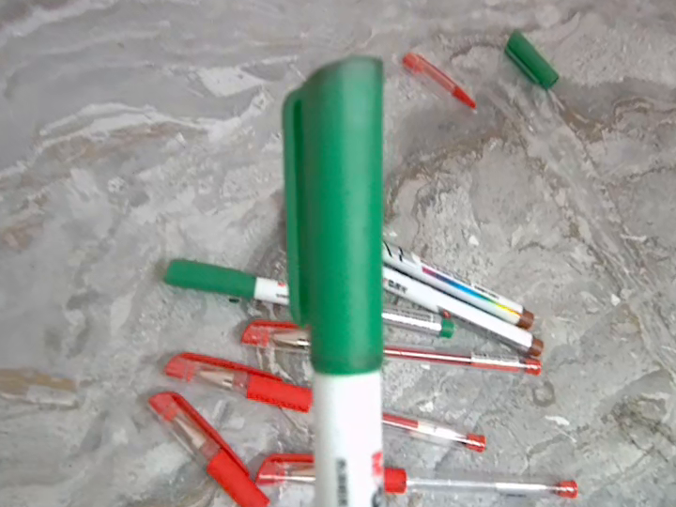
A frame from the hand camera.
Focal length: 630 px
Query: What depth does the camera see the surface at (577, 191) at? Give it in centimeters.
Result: 38.1 cm.
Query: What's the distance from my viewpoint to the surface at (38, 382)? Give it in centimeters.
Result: 27.3 cm.
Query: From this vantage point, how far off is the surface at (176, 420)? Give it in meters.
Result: 0.272 m.
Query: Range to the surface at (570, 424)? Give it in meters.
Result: 0.314 m.
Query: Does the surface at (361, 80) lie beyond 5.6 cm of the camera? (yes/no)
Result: Yes.
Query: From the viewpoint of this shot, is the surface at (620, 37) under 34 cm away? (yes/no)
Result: No.
